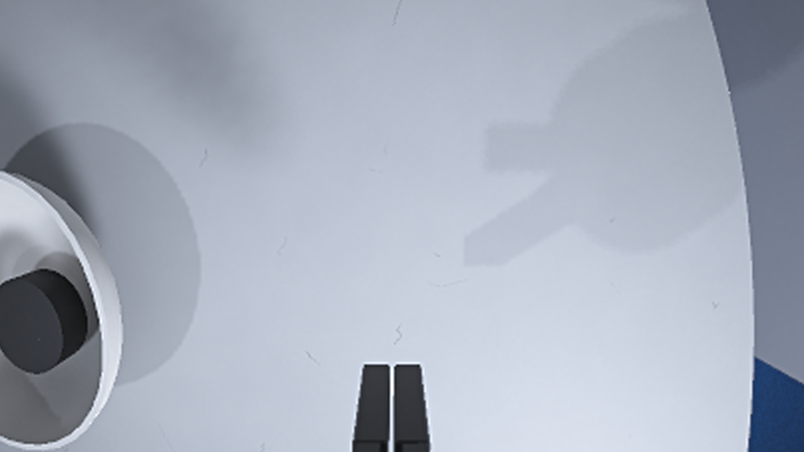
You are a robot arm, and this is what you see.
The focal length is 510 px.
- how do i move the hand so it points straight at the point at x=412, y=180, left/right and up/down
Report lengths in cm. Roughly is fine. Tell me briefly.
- Correction is 1cm to the right and 5cm up.
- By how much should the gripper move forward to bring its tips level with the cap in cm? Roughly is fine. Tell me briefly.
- Approx. 4cm.
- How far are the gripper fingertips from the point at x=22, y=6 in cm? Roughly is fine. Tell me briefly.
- 25cm in a straight line.
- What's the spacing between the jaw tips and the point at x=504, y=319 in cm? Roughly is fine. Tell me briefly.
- Around 9cm to the point at x=504, y=319.
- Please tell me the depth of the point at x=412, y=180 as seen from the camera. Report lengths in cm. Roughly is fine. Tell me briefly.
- Roughly 21cm from the viewpoint.
